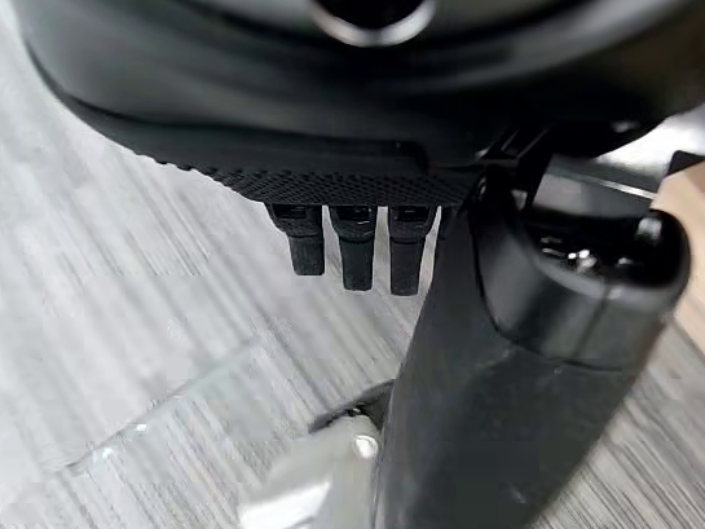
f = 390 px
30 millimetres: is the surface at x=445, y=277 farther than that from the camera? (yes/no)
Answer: yes
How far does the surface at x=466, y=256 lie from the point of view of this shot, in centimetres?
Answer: Its depth is about 6.1 centimetres.
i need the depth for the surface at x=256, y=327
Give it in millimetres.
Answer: Estimated at 509 millimetres.
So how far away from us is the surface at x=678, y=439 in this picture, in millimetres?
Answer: Somewhere near 453 millimetres.
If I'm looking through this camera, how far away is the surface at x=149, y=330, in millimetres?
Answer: About 516 millimetres from the camera.
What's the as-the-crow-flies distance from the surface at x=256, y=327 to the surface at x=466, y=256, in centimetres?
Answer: Roughly 47.5 centimetres in a straight line.
